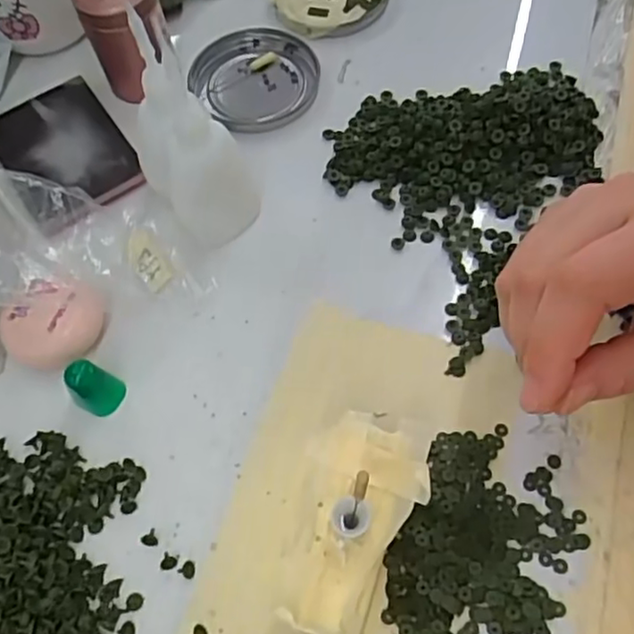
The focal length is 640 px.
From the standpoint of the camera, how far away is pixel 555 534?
0.270 metres

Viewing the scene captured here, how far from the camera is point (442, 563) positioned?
0.265 meters

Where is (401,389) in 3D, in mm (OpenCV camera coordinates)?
(40, 35, 303)

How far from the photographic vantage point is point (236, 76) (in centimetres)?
40.4

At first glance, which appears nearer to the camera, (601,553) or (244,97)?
(601,553)

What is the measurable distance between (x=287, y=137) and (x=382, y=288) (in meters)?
0.115

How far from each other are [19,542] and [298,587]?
4.94 inches

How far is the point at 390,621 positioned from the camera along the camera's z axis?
0.847 ft

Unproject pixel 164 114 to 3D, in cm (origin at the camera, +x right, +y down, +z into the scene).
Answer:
(-7.0, -9.4, 29.4)

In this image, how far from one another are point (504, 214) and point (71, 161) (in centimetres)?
24.8

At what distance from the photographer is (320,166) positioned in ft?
1.206

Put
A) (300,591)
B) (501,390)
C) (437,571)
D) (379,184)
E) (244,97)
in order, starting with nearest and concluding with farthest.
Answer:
(300,591)
(437,571)
(501,390)
(379,184)
(244,97)

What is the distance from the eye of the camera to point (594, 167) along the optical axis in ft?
1.162

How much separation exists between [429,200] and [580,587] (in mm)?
200

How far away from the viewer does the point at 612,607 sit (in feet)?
0.844

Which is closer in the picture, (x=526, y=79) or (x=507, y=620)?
(x=507, y=620)

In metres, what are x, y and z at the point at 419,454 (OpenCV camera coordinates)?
(0.041, 0.055, 0.257)

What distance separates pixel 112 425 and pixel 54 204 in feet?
0.370

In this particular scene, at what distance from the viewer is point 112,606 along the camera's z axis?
26.5 cm

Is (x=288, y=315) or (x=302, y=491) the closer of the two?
(x=302, y=491)

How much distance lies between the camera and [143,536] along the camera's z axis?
0.278 m

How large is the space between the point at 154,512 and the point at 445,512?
0.418ft

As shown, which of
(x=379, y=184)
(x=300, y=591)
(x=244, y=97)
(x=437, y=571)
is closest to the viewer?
(x=300, y=591)
